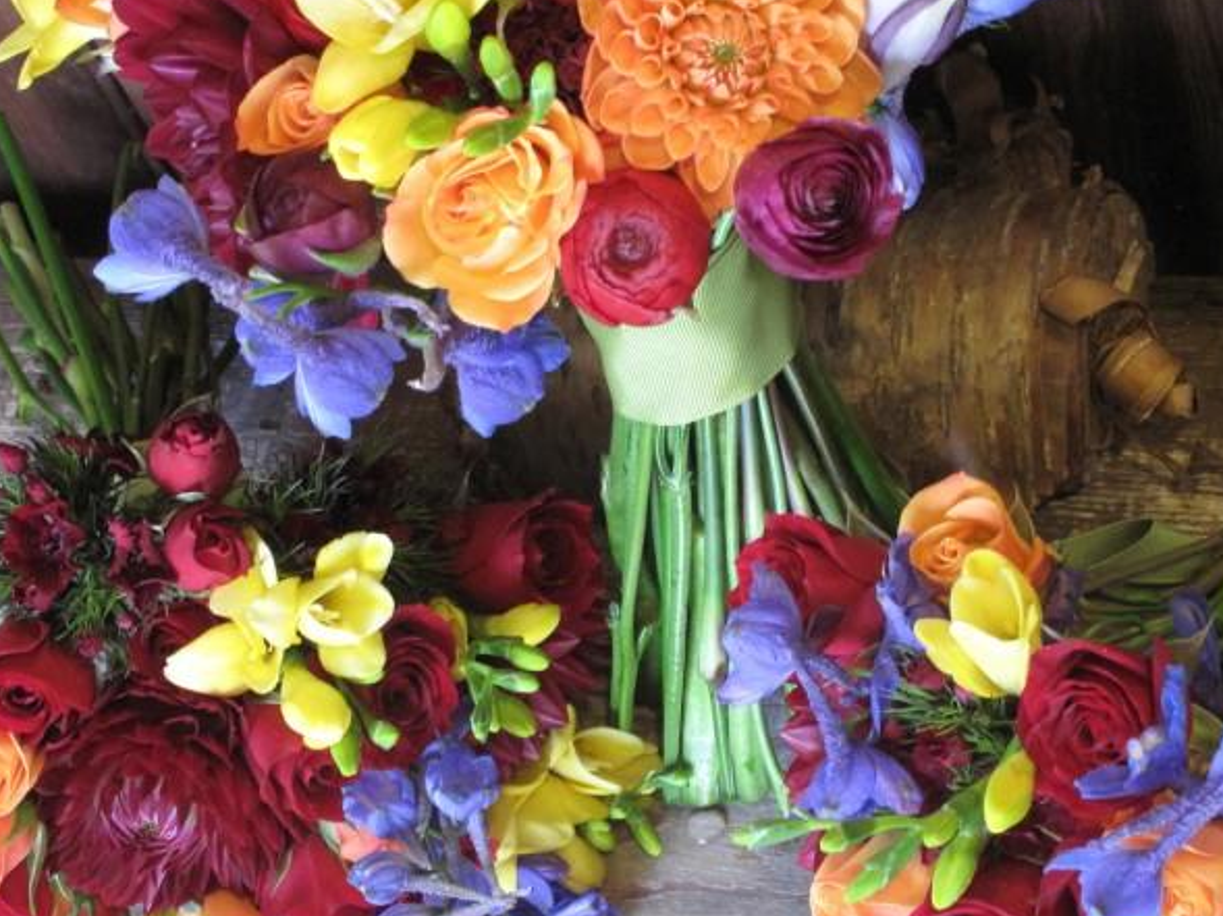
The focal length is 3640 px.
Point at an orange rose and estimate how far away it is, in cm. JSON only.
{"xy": [493, 217], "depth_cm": 97.3}
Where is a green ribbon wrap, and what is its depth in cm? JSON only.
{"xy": [702, 345], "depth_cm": 106.1}
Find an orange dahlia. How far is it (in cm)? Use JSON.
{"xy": [721, 44], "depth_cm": 96.4}
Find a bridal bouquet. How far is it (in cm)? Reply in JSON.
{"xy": [1184, 779], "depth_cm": 99.0}
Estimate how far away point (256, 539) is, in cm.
108.0
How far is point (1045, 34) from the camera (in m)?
1.279
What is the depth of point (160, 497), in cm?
111.1
